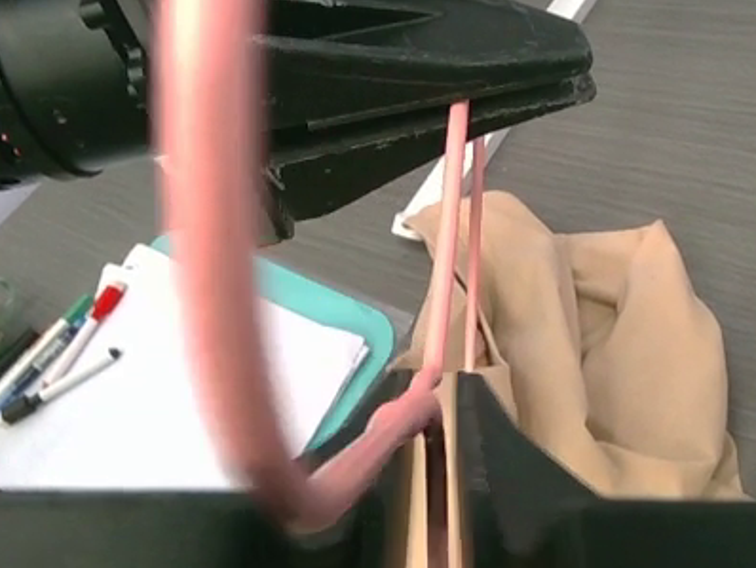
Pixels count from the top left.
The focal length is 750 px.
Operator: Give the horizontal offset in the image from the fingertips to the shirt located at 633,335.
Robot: 11.4 centimetres right
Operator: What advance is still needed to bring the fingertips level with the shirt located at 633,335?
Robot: 18.5 centimetres
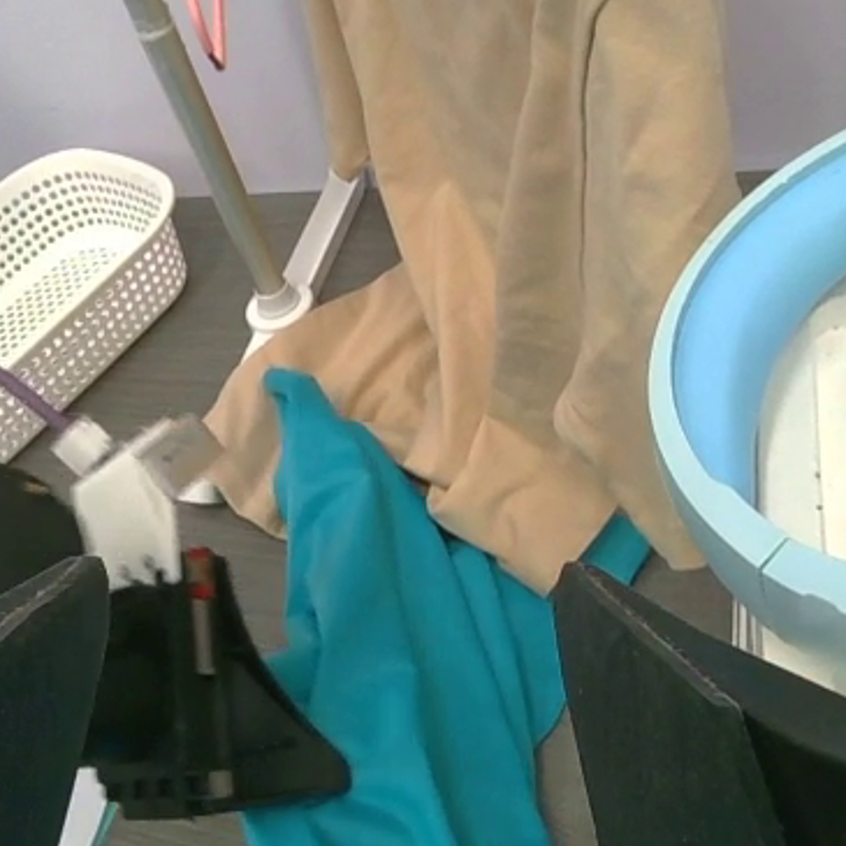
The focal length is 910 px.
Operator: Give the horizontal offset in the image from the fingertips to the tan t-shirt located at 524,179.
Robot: 7.6 centimetres right
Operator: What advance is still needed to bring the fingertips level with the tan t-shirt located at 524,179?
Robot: 24.5 centimetres
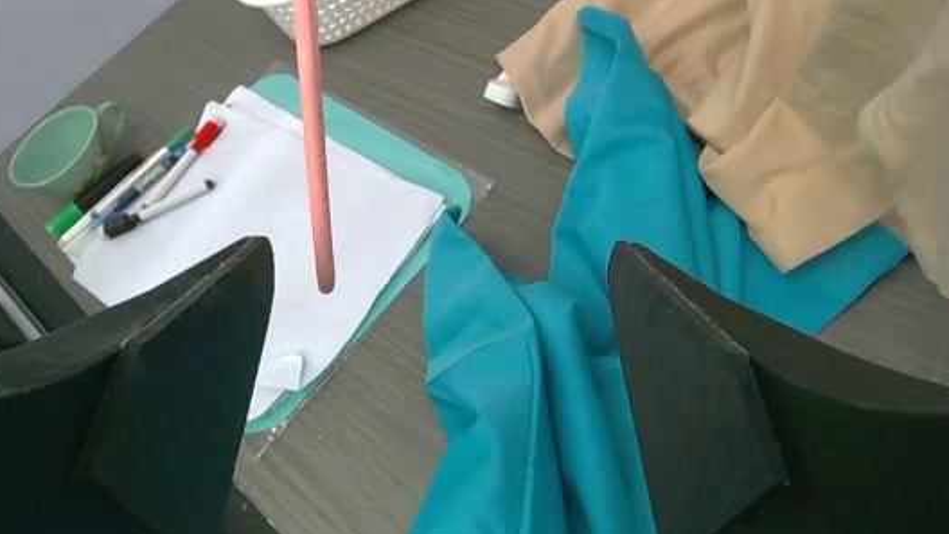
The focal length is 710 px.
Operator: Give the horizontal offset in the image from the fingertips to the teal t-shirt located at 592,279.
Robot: 9.2 centimetres right
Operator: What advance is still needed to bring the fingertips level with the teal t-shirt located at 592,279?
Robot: 14.9 centimetres
